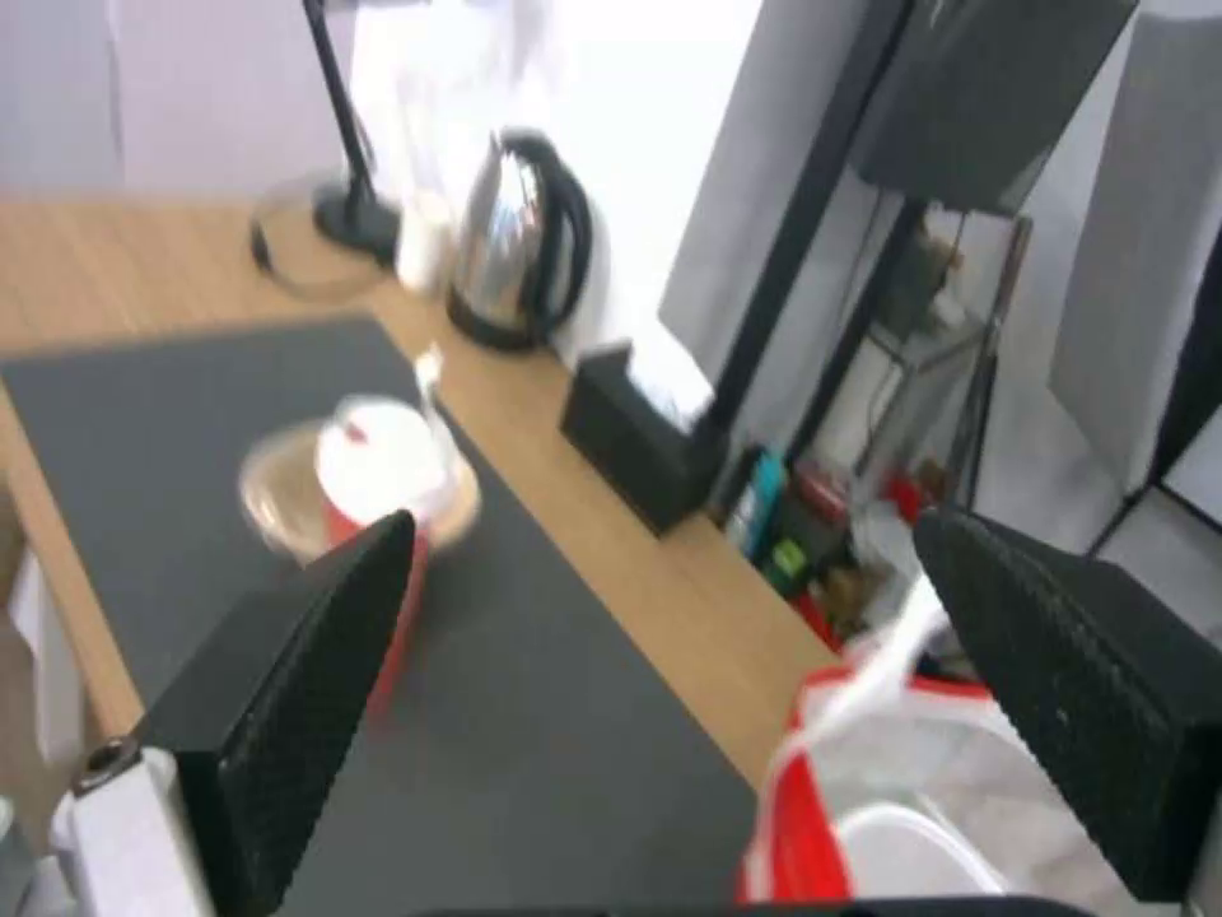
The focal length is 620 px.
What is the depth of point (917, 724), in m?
0.353
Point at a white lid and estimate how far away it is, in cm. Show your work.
Location: (379, 460)
Opposite edges: (315, 463), (445, 455)
Span in the image = sqrt((445 - 315)^2 + (463 - 455)^2) = 130 px
Actual span: about 8.5 cm
Depth = focal length * actual span / span in the image = 620 * 8.5 / 130 = 40.5 cm
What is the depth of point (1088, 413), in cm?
158.6
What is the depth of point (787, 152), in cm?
91.6
